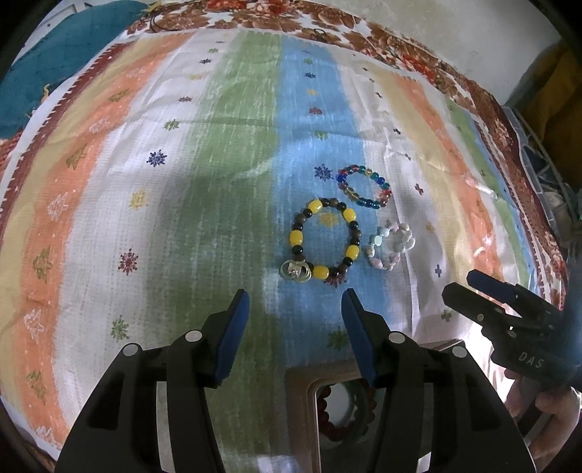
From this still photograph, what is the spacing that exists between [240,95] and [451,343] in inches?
14.76

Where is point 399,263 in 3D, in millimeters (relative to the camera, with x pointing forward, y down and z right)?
(223, 25, 113)

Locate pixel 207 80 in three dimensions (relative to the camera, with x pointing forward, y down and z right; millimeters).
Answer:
(259, -246, -135)

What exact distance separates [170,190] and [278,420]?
226 millimetres

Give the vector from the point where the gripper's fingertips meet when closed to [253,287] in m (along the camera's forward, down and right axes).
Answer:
(0.047, 0.004, -0.034)

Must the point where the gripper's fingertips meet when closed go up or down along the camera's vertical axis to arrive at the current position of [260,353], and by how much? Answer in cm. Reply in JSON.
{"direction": "down", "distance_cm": 5.4}

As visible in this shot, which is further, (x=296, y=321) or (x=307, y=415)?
(x=296, y=321)

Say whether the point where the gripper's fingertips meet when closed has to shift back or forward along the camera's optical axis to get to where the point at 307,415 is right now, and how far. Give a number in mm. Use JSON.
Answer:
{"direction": "back", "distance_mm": 34}

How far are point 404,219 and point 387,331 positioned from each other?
0.20 metres

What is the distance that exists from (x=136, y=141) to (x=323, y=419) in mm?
344

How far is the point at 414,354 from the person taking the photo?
0.213 feet

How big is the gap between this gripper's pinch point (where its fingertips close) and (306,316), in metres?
0.06

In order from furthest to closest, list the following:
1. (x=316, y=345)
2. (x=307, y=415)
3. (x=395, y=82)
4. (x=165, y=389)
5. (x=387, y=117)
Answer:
(x=395, y=82)
(x=387, y=117)
(x=316, y=345)
(x=165, y=389)
(x=307, y=415)

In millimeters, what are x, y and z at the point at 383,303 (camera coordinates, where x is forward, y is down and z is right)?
(204, 63, 88)

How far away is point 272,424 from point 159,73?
49.3cm

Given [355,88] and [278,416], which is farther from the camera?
[355,88]

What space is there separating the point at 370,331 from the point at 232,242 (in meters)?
0.14

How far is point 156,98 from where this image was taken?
0.742 feet

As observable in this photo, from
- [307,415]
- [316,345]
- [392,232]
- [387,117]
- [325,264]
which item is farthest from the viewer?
[387,117]

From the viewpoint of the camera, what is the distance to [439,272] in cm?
23.3

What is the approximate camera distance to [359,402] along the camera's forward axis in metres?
0.16

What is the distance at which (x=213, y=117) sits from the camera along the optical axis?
0.776 feet

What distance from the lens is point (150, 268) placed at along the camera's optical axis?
0.512 feet

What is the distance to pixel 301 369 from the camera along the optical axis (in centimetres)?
15.8

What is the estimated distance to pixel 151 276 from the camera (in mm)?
154

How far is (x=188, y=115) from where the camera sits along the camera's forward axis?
0.23 m

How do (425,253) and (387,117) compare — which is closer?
(425,253)
